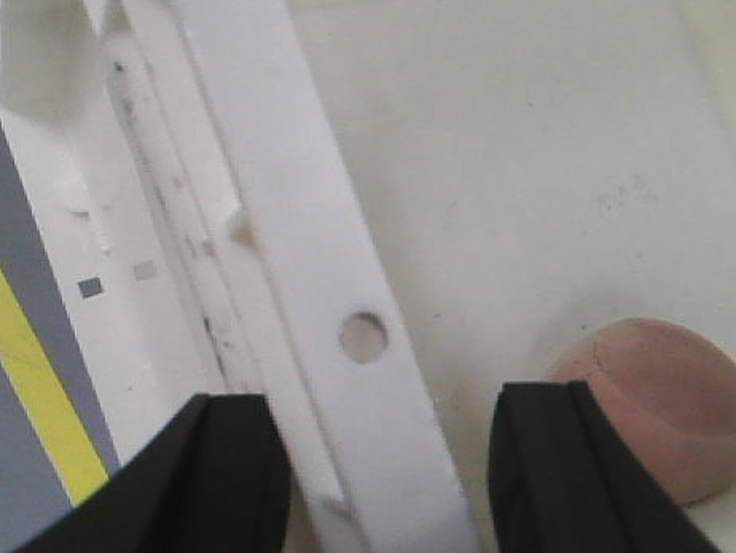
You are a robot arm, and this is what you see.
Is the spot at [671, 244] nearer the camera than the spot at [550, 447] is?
Nope.
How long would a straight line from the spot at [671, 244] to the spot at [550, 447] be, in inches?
About 13.2 inches.
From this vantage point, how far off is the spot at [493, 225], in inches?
About 14.3 inches.
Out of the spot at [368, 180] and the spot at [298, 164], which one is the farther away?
The spot at [368, 180].
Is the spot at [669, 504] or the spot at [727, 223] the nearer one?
The spot at [669, 504].
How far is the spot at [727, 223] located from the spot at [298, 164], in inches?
About 14.7 inches.
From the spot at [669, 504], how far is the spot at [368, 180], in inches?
About 10.4 inches.
